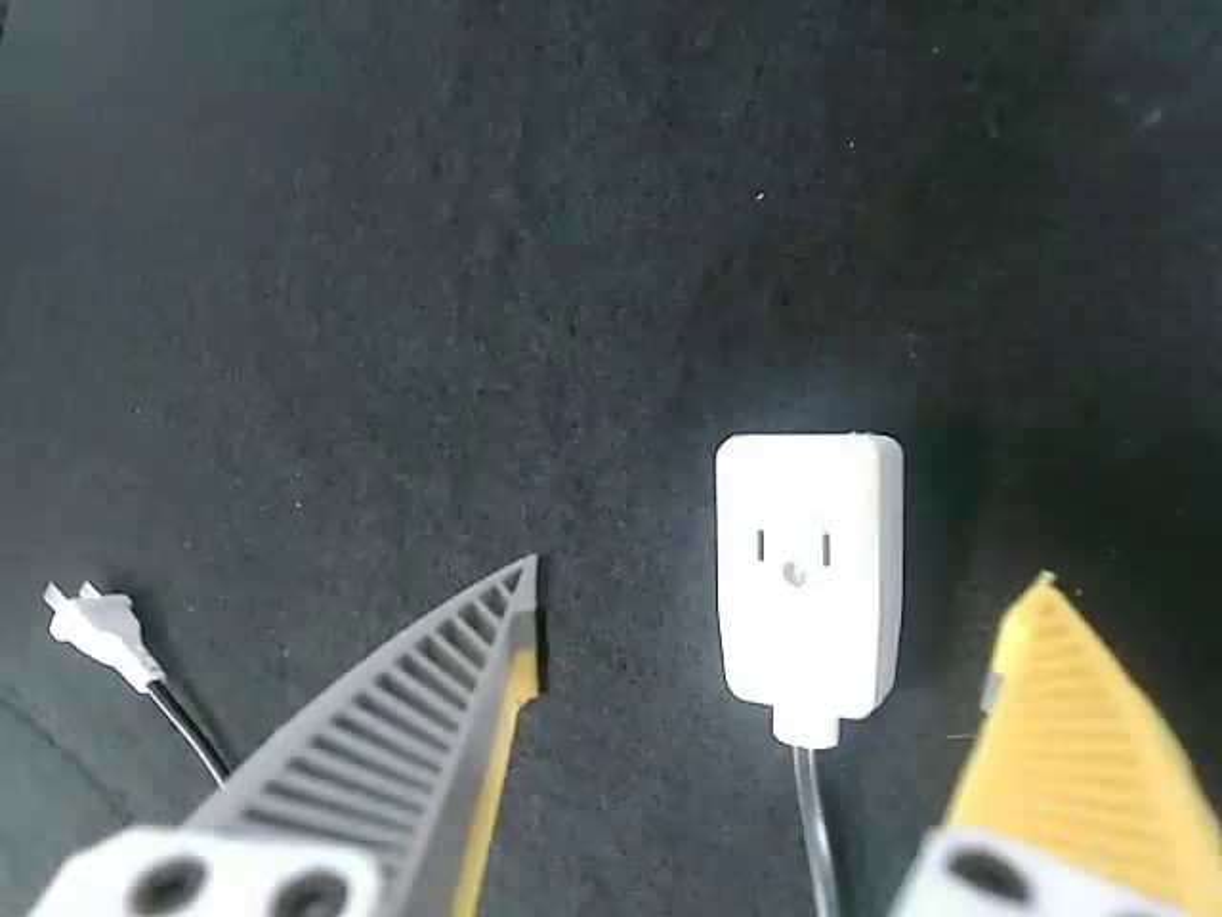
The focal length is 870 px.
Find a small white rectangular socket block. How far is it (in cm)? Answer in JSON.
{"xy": [808, 501], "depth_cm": 15.3}
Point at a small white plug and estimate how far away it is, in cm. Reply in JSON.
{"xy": [96, 621], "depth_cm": 28.6}
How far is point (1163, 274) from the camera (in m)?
0.151
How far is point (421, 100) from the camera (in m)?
0.252
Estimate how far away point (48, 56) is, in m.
0.380
